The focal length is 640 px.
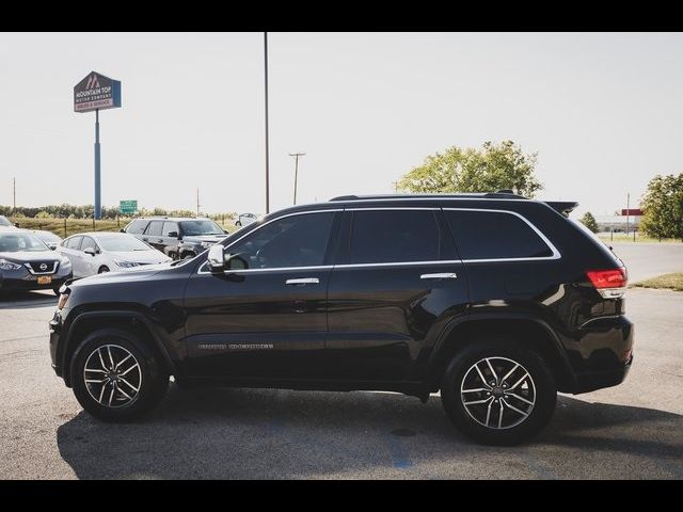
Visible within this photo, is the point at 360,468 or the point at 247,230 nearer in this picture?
the point at 360,468

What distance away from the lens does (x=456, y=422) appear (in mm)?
4746

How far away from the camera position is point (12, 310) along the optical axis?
41.7 feet

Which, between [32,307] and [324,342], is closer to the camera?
[324,342]

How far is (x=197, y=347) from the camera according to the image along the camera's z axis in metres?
5.11

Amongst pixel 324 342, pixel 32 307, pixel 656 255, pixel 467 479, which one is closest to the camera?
pixel 467 479

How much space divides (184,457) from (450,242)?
250 cm

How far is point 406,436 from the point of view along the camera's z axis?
4.91 m

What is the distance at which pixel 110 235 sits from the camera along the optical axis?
17.1m

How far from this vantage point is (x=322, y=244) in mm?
5125

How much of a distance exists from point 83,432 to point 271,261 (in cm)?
197

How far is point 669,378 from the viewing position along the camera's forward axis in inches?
266

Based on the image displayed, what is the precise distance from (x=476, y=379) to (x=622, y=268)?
137 cm

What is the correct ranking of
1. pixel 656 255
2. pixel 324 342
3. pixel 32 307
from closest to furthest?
pixel 324 342
pixel 32 307
pixel 656 255

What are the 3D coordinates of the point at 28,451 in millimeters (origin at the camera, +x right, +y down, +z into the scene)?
(-2217, 1386, 4527)

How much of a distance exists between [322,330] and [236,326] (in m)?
0.70

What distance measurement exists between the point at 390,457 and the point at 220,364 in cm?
155

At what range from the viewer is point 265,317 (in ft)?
16.4

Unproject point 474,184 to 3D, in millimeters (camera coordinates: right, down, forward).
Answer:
(15373, -8335, 74000)

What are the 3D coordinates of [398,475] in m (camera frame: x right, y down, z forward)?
(0.37, 1.40, 4.09)

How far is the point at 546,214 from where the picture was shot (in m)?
4.89

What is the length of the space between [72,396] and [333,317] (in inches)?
113

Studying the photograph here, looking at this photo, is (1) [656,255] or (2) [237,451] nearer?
(2) [237,451]
